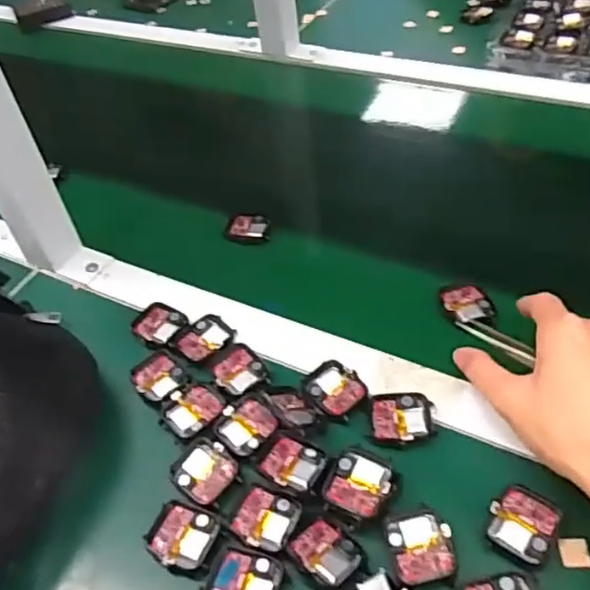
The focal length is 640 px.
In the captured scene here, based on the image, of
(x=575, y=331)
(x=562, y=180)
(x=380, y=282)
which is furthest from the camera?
(x=562, y=180)

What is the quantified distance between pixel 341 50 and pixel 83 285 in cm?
48.3

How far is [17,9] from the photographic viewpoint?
1.041 metres

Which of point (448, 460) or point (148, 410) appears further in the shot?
point (148, 410)

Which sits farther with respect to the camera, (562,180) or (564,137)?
(564,137)

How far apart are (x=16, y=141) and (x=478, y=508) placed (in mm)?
435

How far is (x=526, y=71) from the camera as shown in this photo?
751mm

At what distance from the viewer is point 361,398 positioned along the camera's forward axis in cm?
46.7

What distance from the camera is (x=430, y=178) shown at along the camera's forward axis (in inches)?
39.66

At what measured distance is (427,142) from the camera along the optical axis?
1.002 m

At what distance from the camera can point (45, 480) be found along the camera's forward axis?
453 millimetres

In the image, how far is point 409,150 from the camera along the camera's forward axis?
1.017 metres

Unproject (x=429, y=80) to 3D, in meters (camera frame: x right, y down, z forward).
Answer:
(0.166, -0.265, 0.775)

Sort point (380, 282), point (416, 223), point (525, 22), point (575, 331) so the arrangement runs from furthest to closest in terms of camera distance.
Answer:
point (416, 223), point (525, 22), point (380, 282), point (575, 331)

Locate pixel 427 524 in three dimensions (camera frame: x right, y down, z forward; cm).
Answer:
(8.0, 13.8, 40.0)

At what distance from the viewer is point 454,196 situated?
99.1 cm

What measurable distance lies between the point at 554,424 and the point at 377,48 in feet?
2.074

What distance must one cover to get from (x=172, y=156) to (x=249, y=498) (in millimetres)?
842

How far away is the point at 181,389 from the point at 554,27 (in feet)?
2.075

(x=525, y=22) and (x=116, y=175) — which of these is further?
(x=116, y=175)

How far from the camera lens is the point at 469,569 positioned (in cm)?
38.5

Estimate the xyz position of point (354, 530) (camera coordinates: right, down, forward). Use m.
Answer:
(0.037, 0.144, 0.406)

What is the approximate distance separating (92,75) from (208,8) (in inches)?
8.48
